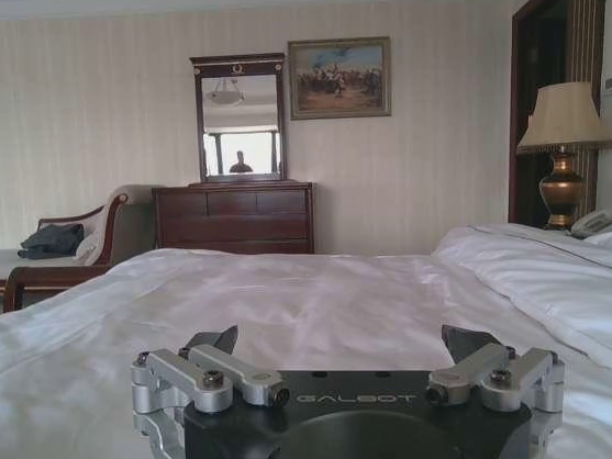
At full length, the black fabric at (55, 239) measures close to 0.39 meters.
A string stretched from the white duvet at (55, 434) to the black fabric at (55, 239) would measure 3.09 meters.
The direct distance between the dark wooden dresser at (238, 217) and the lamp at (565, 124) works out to 2.09 meters.
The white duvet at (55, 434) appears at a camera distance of 0.47 meters.
